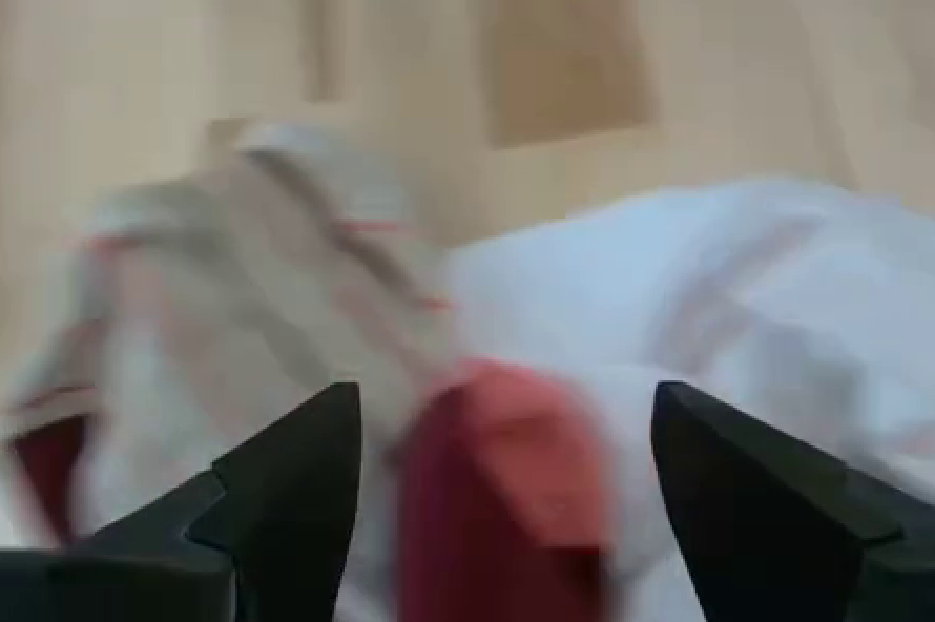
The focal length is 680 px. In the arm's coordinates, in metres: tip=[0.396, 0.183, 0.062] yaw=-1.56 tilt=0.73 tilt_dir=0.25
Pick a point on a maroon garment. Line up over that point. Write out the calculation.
Maroon garment: at (492, 450)
Spot straight below the gripper: (528, 446)
Offset right in the image ≈ -0.008 m
Offset up in the image ≈ -0.001 m
Image right, in the arm's axes = (cos(yaw), sin(yaw)) = (cos(-1.56), sin(-1.56)) = (0.011, -1.000)
Image up, in the arm's axes = (-sin(yaw), cos(yaw)) = (1.000, 0.011)
Move = offset right * image right + offset up * image up = -0.008 * (0.011, -1.000) + (-0.001) * (1.000, 0.011) = (-0.001, 0.008) m
Goal = tip + move = (0.396, 0.183) + (-0.001, 0.008) = (0.395, 0.191) m
Length of the move = sqrt((-0.001)^2 + 0.008^2) = 0.008 m
Lined up before moving (within 0.02 m)? 0.008 < 0.02, so yes
